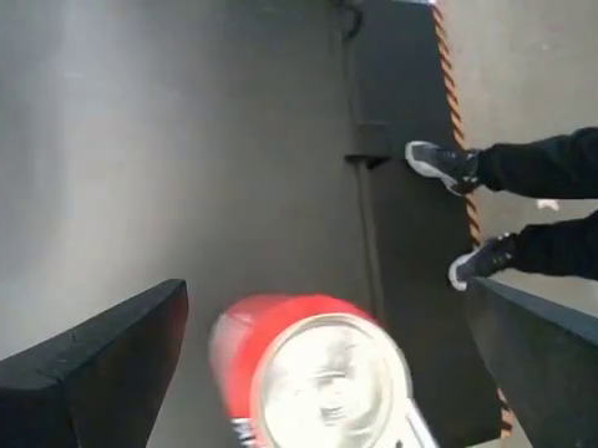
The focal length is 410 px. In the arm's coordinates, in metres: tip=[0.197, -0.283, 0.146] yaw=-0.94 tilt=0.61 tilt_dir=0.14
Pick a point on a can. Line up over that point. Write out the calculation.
Can: at (305, 359)
Spot straight below the gripper: (292, 299)
Error right in the picture: about 0.004 m
Error up in the picture: about -0.019 m
Picture right, in the arm's axes = (cos(yaw), sin(yaw)) = (cos(-0.94), sin(-0.94)) = (0.590, -0.808)
Picture up, in the arm's axes = (-sin(yaw), cos(yaw)) = (0.808, 0.590)
Move = error right * picture right + error up * picture up = 0.004 * (0.590, -0.808) + (-0.019) * (0.808, 0.590) = (-0.013, -0.014) m
Target = tip + move = (0.197, -0.283) + (-0.013, -0.014) = (0.184, -0.297) m
Distance to move = sqrt((-0.013)^2 + (-0.014)^2) = 0.019 m
Lined up before the move (within 0.02 m)? 0.019 < 0.02, so yes
